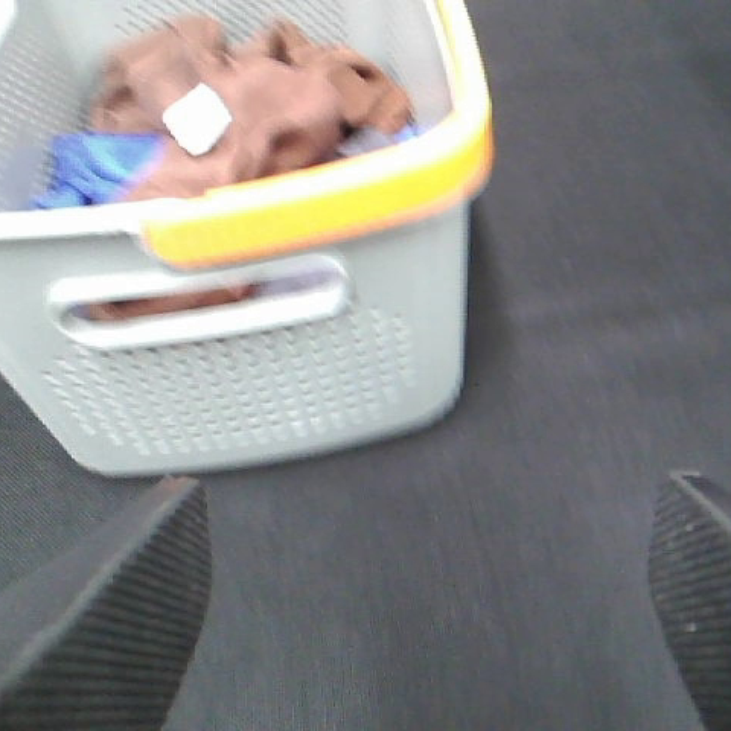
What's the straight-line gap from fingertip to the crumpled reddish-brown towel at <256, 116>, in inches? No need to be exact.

Something like 17 in.

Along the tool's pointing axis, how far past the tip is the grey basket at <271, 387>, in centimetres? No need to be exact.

Around 24 cm to go.

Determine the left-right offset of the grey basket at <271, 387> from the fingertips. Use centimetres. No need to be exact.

For the grey basket at <271, 387>: 7 cm to the left.

